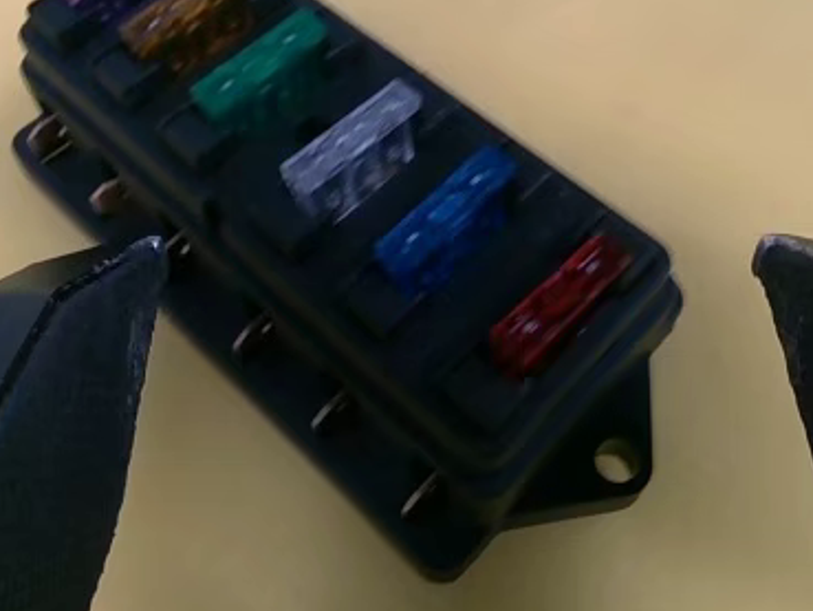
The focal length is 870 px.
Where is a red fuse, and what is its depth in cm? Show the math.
Location: (547, 316)
Edge pixels: (497, 365), (617, 245)
Apparent size = √((617 - 497)² + (365 - 245)²) = 170 px
Actual size ≈ 2.2 cm
Depth = focal length · actual size / apparent size = 870 · 2.2 / 170 = 11.3 cm
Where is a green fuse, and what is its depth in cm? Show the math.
Location: (263, 84)
Edge pixels: (247, 46), (291, 109)
Apparent size = √((291 - 247)² + (109 - 46)²) = 77 px
Actual size ≈ 1.2 cm
Depth = focal length · actual size / apparent size = 870 · 1.2 / 77 = 13.6 cm
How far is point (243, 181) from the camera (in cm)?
12.4
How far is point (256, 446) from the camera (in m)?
0.128
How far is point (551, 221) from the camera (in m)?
0.120
